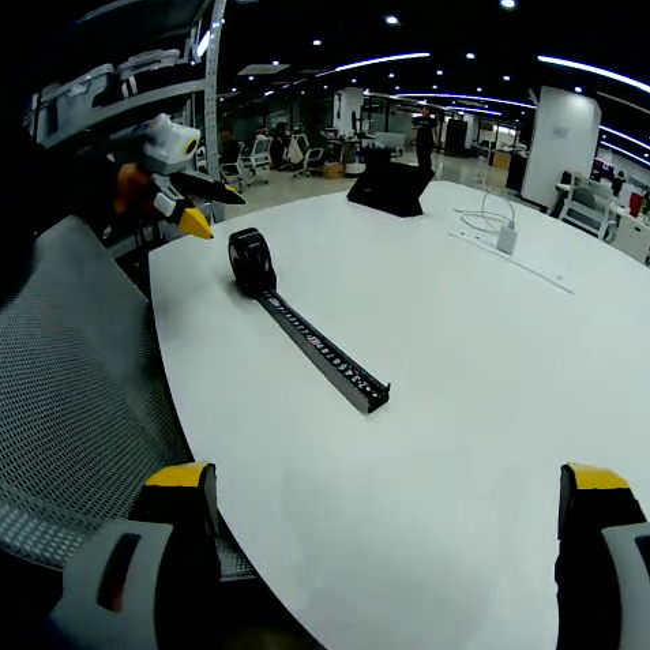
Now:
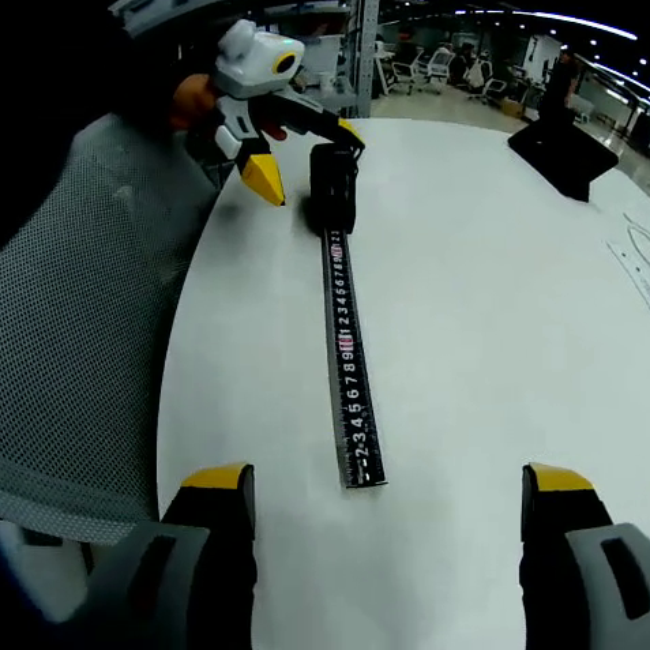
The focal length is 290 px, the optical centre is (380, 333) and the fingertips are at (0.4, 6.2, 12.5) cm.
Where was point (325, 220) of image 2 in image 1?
[254, 285]
